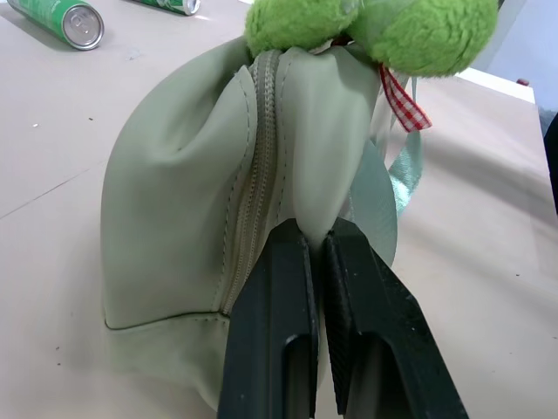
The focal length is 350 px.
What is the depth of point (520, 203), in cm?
35.9
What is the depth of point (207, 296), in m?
0.115
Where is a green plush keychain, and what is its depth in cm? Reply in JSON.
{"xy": [425, 38], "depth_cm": 8.7}
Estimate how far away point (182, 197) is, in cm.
9.8
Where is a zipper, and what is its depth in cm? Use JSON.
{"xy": [256, 195], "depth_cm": 10.2}
